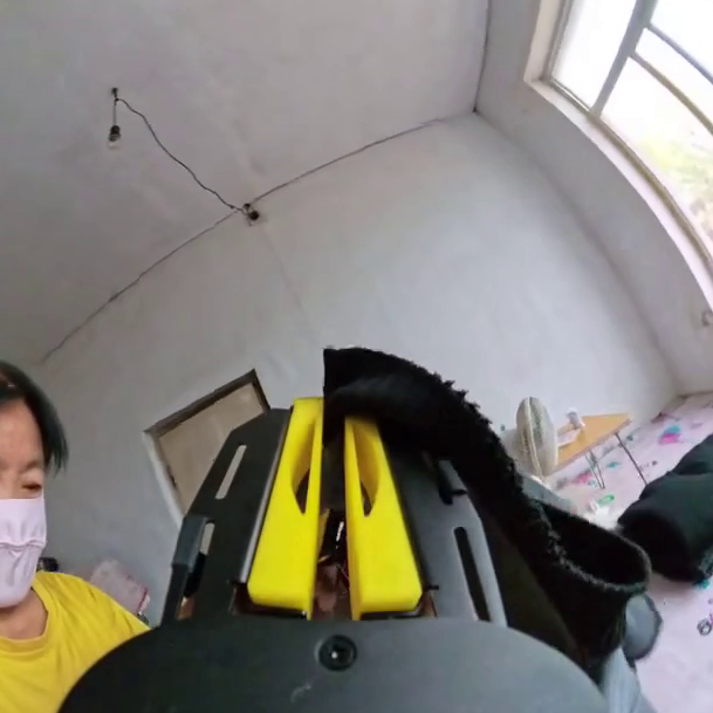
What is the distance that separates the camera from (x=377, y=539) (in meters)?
0.065

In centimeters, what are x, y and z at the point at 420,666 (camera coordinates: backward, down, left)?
(-3.6, 4.8, -1.2)

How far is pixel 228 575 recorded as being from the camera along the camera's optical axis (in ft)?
0.175

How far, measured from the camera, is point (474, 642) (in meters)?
0.040

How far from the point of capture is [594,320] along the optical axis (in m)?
1.928

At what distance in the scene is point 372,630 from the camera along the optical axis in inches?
1.65

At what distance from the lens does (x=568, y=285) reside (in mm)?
1997

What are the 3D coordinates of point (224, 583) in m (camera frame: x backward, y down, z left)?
(-0.052, 0.045, 0.026)

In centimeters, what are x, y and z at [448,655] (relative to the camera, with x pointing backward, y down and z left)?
(-3.8, 4.7, -1.6)

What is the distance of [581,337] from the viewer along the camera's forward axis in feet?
6.275

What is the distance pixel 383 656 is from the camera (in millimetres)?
38

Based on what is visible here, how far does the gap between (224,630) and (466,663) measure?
4.1 centimetres

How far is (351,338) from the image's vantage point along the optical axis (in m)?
2.078
